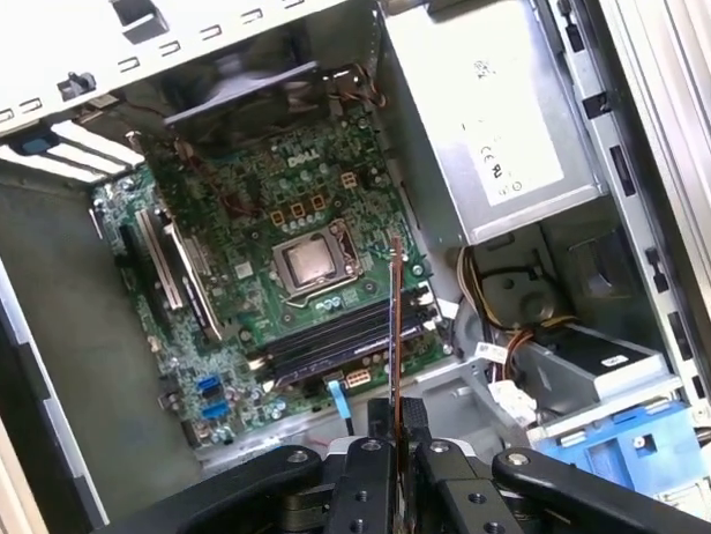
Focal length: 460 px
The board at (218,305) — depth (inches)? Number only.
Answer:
13.2
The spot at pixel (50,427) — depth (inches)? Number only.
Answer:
9.4
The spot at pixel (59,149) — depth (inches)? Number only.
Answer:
12.0
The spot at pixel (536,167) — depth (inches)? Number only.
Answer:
9.6
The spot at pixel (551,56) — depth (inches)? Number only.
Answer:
9.5
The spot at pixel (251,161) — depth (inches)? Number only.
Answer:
15.3
